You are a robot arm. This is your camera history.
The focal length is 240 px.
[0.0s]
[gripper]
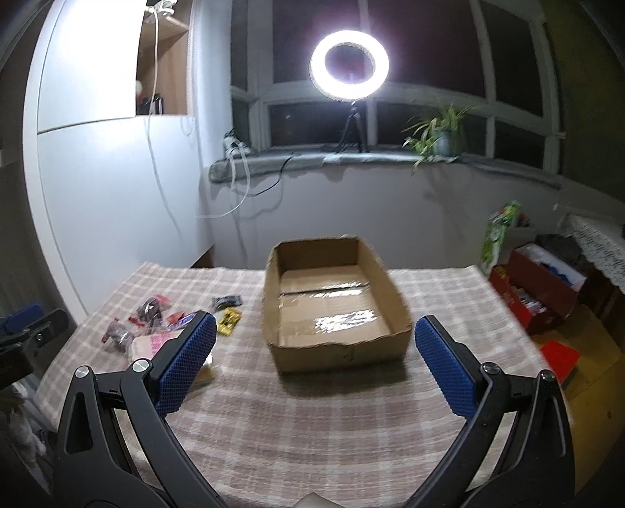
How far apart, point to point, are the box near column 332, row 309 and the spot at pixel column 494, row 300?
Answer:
About 290 mm.
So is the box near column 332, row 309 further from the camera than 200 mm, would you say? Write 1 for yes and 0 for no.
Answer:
1
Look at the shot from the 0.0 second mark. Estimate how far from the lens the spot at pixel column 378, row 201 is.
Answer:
Roughly 775 mm from the viewpoint.
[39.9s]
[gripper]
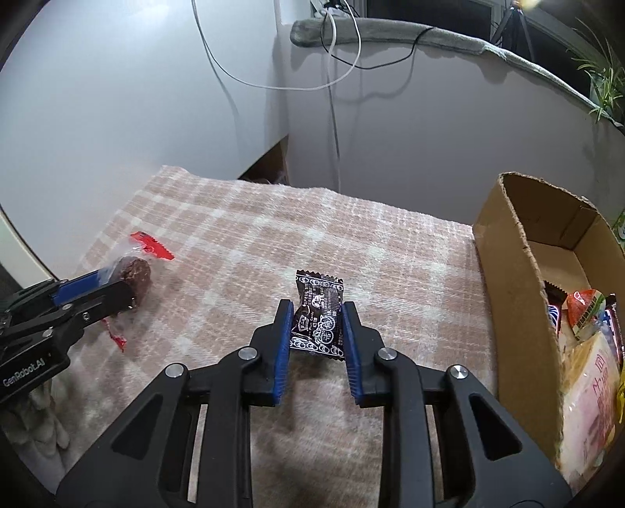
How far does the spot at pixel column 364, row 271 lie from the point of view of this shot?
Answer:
About 158 mm.
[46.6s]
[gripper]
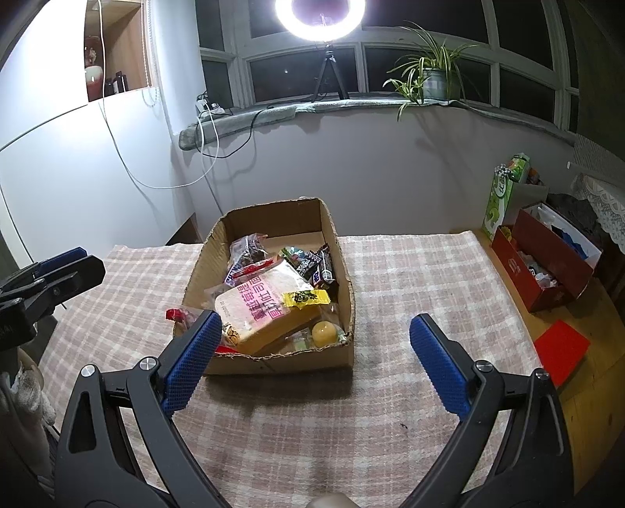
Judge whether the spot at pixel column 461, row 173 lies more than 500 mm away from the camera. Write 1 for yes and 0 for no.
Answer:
1
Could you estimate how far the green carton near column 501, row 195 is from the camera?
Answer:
588 mm from the camera.
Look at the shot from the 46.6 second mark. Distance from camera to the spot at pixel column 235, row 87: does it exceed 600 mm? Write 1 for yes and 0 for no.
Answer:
1
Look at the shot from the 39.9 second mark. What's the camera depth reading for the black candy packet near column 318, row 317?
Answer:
About 117 mm from the camera.
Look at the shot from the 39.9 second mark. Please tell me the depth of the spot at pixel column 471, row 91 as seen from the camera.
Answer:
Looks like 342 mm.
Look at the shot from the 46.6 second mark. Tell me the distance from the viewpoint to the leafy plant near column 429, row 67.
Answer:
The depth is 455 mm.
